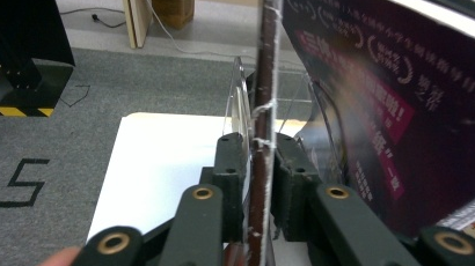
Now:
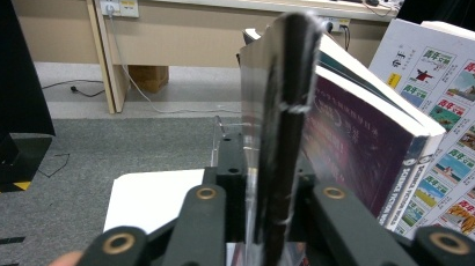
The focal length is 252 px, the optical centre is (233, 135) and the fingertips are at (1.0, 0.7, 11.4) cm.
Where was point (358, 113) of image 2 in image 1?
[454, 65]
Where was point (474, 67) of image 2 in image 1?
out of view
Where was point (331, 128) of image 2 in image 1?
[389, 85]
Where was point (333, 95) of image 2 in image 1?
[408, 34]
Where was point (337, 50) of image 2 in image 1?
out of view
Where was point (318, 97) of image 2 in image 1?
[377, 39]
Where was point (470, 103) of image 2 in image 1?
out of view
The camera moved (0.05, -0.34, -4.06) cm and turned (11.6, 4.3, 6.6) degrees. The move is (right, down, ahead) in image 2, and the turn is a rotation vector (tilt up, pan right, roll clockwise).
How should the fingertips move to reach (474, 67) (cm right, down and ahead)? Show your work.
In image 1: out of view, so can't triangulate
Estimated depth ~ 21.3 cm
Right of the camera = (x - centre x) * depth / focal length = (474 - 233) * 21.3 / 252 = 20.4 cm
Down from the camera = (y - centre y) * depth / focal length = (67 - 135) * 21.3 / 252 = -5.7 cm
Offset = (right, down, depth) - fingertips = (20.4, -5.7, 21.3) - (1.0, 0.7, 11.4) = (19.4, -6.4, 9.9) cm
Between the fingers? no
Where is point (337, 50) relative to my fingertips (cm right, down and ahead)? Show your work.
In image 1: out of view, so can't triangulate
Estimated depth ~ 16.6 cm
Right of the camera = (x - centre x) * depth / focal length = (337 - 233) * 16.6 / 252 = 6.9 cm
Down from the camera = (y - centre y) * depth / focal length = (50 - 135) * 16.6 / 252 = -5.6 cm
Offset = (right, down, depth) - fingertips = (6.9, -5.6, 16.6) - (1.0, 0.7, 11.4) = (5.9, -6.3, 5.2) cm
Between the fingers? no
